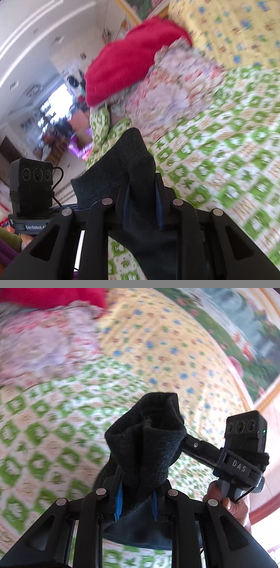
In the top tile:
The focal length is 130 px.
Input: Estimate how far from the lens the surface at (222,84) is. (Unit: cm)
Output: 34.8 cm
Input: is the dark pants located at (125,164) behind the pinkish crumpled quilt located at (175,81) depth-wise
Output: no
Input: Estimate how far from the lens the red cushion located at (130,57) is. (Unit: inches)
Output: 17.1 in
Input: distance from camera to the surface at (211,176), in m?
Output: 0.228 m
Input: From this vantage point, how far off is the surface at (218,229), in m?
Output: 0.050 m
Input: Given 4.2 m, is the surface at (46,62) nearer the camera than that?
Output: yes
